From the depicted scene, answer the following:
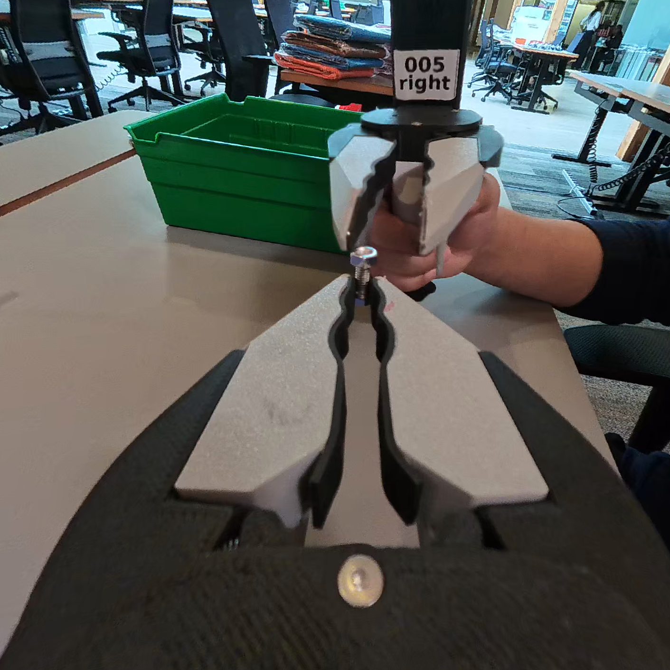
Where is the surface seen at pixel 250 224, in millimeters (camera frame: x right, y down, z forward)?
(-89, -121, 410)

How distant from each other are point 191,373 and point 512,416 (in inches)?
9.57

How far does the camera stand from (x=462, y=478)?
66 mm

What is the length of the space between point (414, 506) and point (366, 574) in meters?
0.023

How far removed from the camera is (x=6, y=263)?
366 mm

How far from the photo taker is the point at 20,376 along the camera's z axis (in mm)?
270

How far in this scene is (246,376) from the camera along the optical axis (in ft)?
0.296

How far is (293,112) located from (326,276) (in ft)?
0.908

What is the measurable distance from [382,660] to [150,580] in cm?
3.3

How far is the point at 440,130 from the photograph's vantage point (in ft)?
0.667

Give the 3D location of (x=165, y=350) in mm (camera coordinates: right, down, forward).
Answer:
(-123, 9, 294)

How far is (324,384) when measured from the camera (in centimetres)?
8.7

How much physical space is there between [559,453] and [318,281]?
1.038ft

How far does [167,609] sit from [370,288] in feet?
0.318

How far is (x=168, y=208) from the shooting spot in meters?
0.418

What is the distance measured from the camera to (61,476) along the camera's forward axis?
0.728 ft

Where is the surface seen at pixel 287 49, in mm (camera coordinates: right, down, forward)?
(-199, -1222, 1576)

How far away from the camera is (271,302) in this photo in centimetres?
34.4
